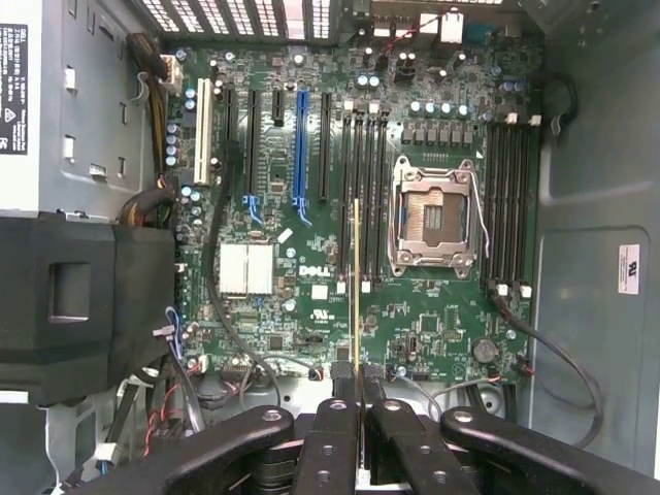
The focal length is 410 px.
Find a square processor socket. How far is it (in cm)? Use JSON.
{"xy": [433, 222], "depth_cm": 34.9}
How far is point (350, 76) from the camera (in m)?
0.347
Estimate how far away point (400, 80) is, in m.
0.346
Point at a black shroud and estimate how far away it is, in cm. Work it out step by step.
Pixel: (71, 299)
Edges: (87, 222), (87, 395)
Size in pixels = 395 - 222 = 173 px
Real size ~ 9.8 cm
Distance = focal length * real size / size in pixels = 410 * 9.8 / 173 = 23.2 cm
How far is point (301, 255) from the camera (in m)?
0.351
